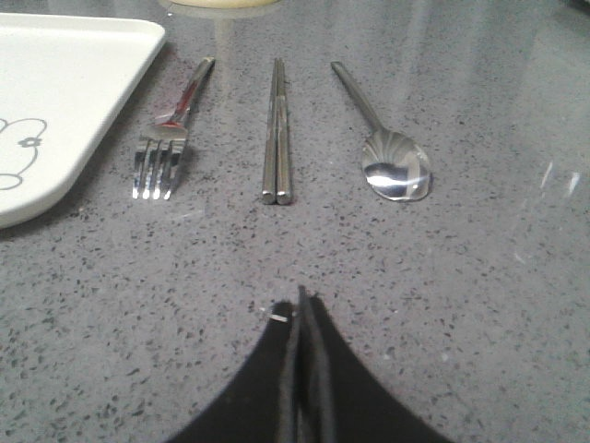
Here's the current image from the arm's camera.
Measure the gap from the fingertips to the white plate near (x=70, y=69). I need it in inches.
The white plate near (x=70, y=69) is 11.6 in away.
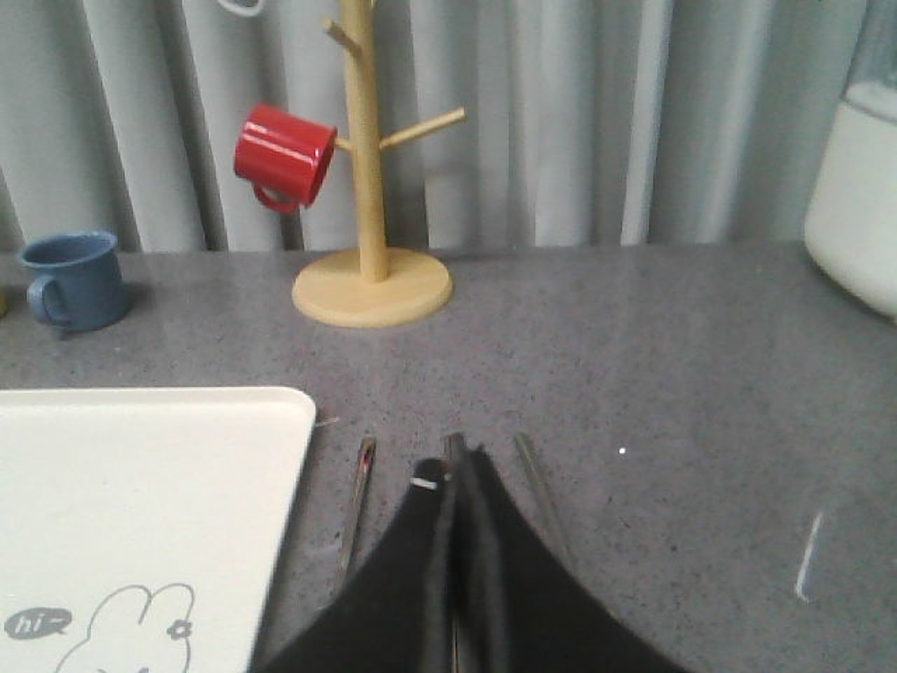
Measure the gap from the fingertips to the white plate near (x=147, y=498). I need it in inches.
The white plate near (x=147, y=498) is 13.9 in away.
